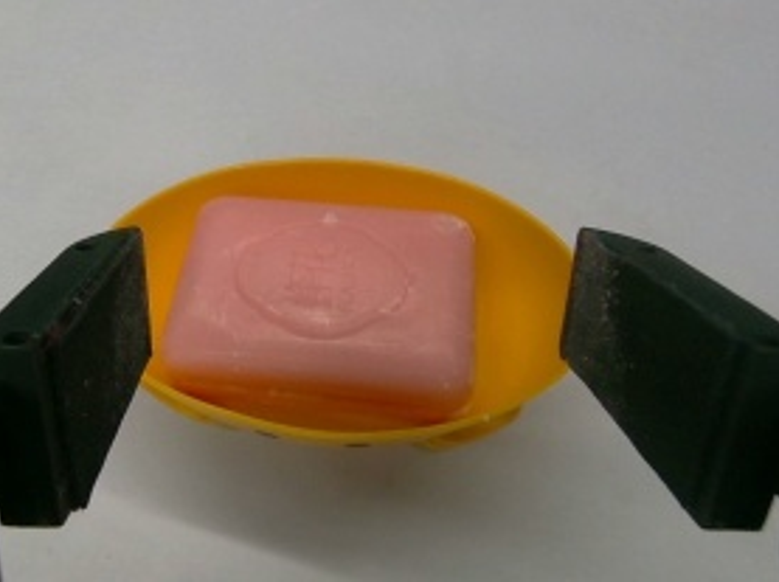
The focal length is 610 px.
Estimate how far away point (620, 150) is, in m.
0.232
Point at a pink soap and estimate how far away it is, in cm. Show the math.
Position in the image: (322, 327)
Opposite edges: (175, 303), (472, 326)
Size in pixels = √((472 − 175)² + (326 − 303)²) = 298 px
Real size ≈ 7.3 cm
Depth = focal length × real size / size in pixels = 610 × 7.3 / 298 = 14.9 cm
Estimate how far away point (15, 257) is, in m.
0.232
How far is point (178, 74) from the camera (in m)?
0.274
